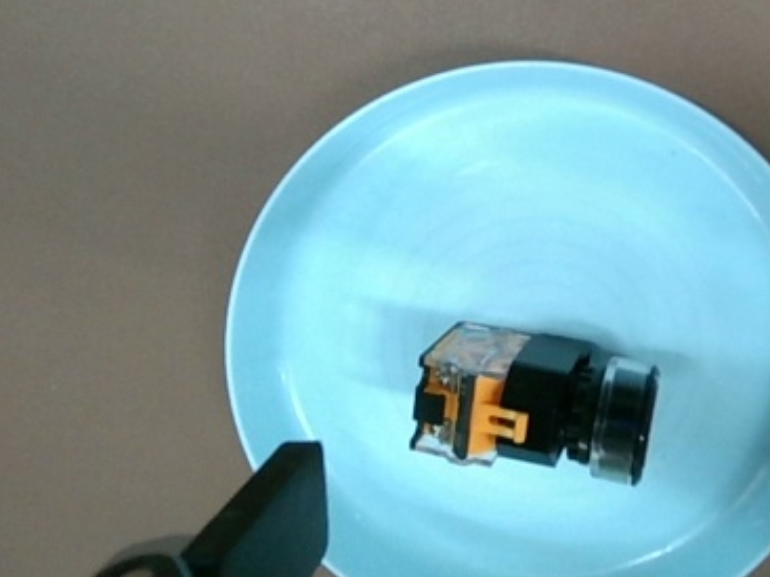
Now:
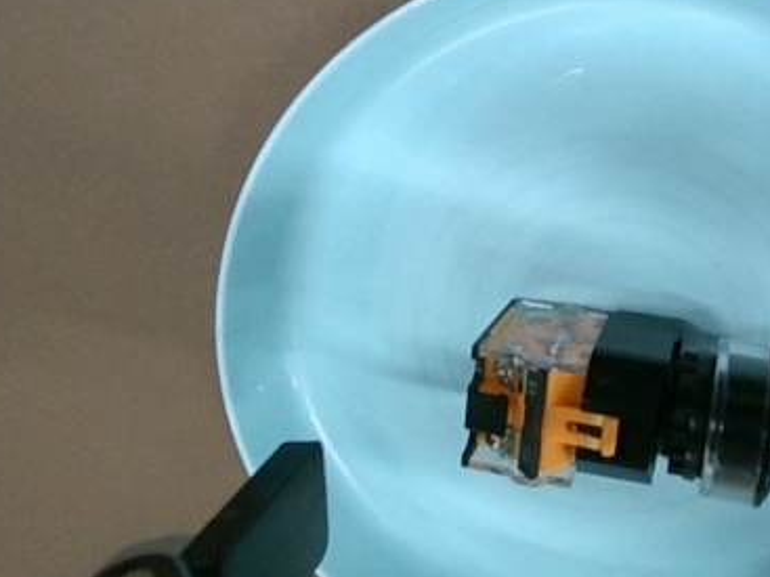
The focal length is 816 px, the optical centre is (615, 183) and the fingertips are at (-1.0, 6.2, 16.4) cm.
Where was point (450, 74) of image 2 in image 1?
[410, 149]
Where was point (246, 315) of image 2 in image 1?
[249, 333]
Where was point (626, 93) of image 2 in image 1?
[545, 166]
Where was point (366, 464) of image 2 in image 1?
[335, 447]
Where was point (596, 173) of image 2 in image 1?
[522, 226]
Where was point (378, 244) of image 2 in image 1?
[354, 277]
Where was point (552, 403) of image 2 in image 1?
[478, 402]
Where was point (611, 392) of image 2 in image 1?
[523, 394]
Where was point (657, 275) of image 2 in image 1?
[571, 306]
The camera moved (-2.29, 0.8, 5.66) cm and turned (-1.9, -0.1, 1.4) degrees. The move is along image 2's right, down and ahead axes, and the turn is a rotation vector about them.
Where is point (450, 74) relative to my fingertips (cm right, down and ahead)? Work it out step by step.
Same point in image 1: (410, 149)
Lens distortion: small
With the camera's turn undone = (410, 149) rotated by (1.9, 0.1, -1.4) degrees = (410, 127)
Disparity in y = 127 - 74 = 53 px
Pixels from centre = 127 - 183 = -56 px
Depth = (focal length * move down - pixels from centre * move ahead) / disparity = (816 * 0.8 - (-56) * 5.66) / 53 = (652.8 - (-316.96)) / 53 = 969.76 / 53 = 18.3 cm
Right of the camera = (x - centre x) * depth / focal length = (450 - 615) * 18.3 / 816 = -3.7 cm
Down from the camera = (y - centre y) * depth / focal length = (74 - 183) * 18.3 / 816 = -2.4 cm
From the fingertips = (right, down, depth) - fingertips = (-3.7, -2.4, 18.3) - (-1.0, 6.2, 16.4) = (-2.7, -8.6, 1.9) cm
Would the fingertips close on that exact spot? no
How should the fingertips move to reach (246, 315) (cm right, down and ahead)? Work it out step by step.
Same point in image 1: (249, 333)
Lens distortion: small, but the shift is too small to rely on once the turn is undone
Depth by eye ≈ 19.0 cm
Right of the camera = (x - centre x) * depth / focal length = (246 - 615) * 19.0 / 816 = -8.6 cm
Down from the camera = (y - centre y) * depth / focal length = (315 - 183) * 19.0 / 816 = 3.1 cm
From the fingertips = (right, down, depth) - fingertips = (-8.6, 3.1, 19.0) - (-1.0, 6.2, 16.4) = (-7.6, -3.1, 2.6) cm
Would the fingertips close on that exact spot? no
